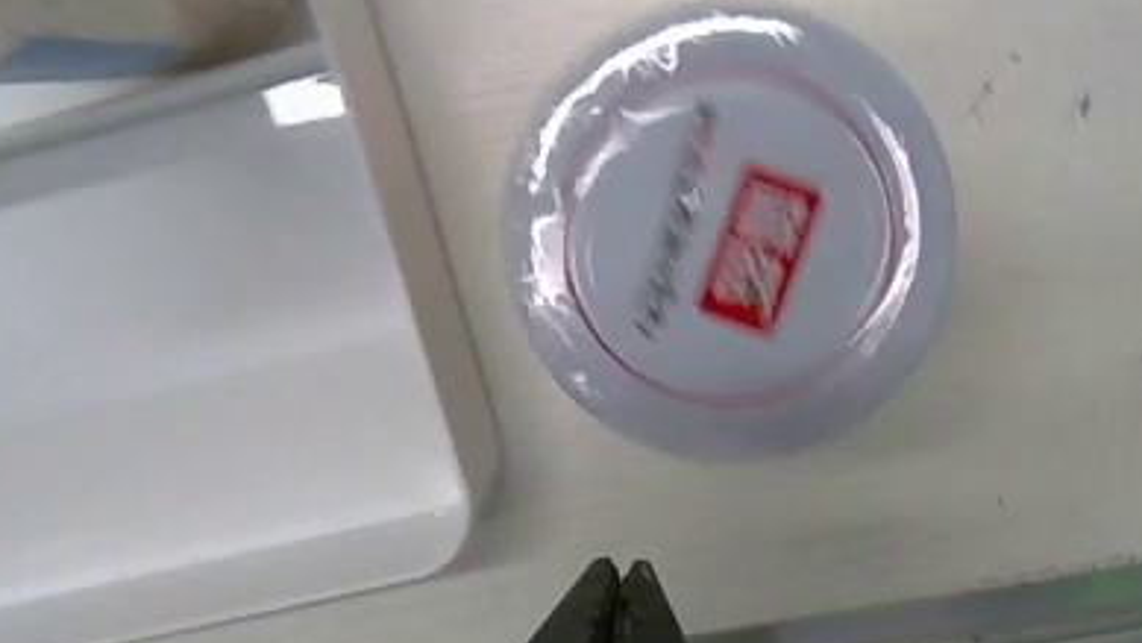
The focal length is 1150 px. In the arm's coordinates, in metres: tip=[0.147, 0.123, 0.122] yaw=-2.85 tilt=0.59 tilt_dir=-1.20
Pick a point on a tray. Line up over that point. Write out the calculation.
Tray: at (83, 418)
Spot straight below the gripper: (670, 386)
Offset right in the picture: about -0.134 m
Offset up in the picture: about -0.009 m
Picture right, in the arm's axes = (cos(yaw), sin(yaw)) = (cos(-2.85), sin(-2.85)) = (-0.958, -0.287)
Picture up, in the arm's axes = (-sin(yaw), cos(yaw)) = (0.287, -0.958)
Move = offset right * picture right + offset up * picture up = -0.134 * (-0.958, -0.287) + (-0.009) * (0.287, -0.958) = (0.126, 0.047) m
Goal = tip + move = (0.147, 0.123) + (0.126, 0.047) = (0.273, 0.170) m
Distance to move = sqrt(0.126^2 + 0.047^2) = 0.134 m
Already lined up (within 0.02 m)? 0.134 >= 0.02, so no
